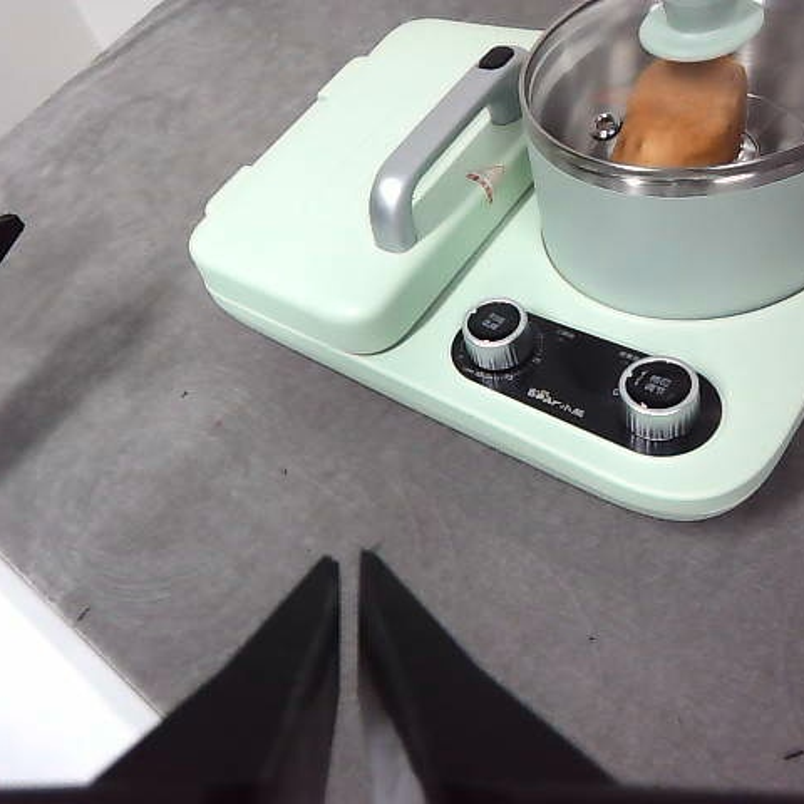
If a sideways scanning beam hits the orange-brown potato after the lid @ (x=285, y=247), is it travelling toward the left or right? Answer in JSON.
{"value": "right"}
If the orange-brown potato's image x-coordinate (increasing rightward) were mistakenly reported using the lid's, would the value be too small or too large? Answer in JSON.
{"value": "too small"}
